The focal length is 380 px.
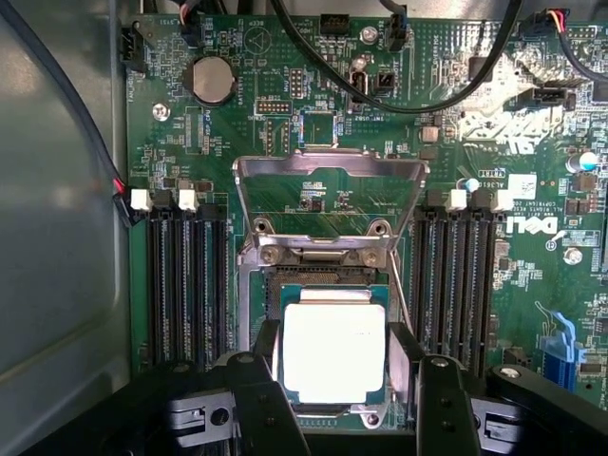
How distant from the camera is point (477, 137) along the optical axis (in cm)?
17.3

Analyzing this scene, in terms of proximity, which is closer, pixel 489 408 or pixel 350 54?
pixel 489 408

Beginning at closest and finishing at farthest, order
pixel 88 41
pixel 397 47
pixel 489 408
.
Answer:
1. pixel 489 408
2. pixel 88 41
3. pixel 397 47

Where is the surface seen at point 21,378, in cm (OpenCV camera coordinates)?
(-8.6, 4.5, 11.3)

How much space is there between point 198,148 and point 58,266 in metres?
0.08

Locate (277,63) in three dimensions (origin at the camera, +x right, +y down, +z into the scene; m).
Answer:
(-0.012, -0.077, 0.170)

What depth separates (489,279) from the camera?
0.572 ft

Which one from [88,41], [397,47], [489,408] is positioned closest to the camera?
[489,408]

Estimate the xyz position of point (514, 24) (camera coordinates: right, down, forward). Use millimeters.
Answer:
(88, -86, 153)

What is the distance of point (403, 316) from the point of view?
179 mm

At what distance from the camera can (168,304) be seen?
0.584 feet

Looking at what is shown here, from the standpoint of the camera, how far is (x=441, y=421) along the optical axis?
0.249 ft

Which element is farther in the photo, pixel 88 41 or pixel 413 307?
pixel 413 307

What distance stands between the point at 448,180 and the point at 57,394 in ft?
0.59

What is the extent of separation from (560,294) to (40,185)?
0.22 m

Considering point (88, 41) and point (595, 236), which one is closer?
point (88, 41)

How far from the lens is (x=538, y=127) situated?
172 mm

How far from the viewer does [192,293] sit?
17.7 centimetres

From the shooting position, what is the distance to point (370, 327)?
14.0cm

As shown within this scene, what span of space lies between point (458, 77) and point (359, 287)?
0.11m

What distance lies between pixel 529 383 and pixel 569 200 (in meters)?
0.12

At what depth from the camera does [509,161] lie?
174mm

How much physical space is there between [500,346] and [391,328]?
3.06 inches
